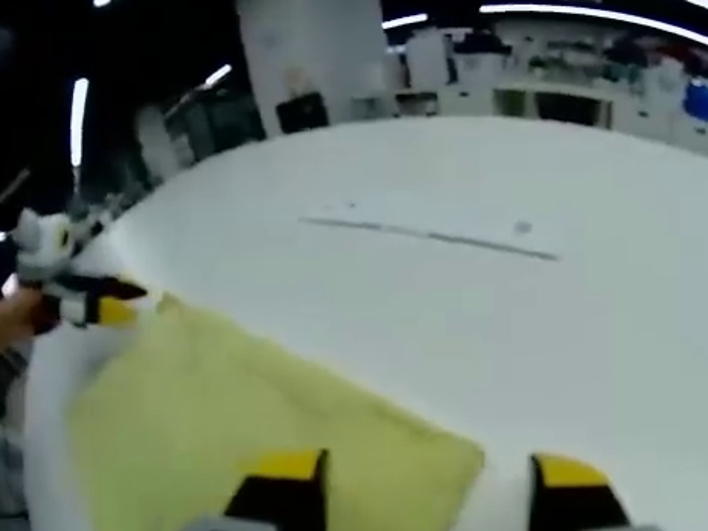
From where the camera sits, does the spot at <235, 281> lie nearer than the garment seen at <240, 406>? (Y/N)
N.

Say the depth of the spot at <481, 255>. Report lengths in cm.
Roughly 22.8 cm.

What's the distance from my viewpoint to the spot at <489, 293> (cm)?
Roughly 19.5 cm.

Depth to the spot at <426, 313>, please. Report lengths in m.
Roughly 0.200 m.

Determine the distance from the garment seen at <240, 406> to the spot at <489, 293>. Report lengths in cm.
Roughly 17.7 cm.

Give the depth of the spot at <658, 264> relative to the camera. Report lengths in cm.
Roughly 15.8 cm.

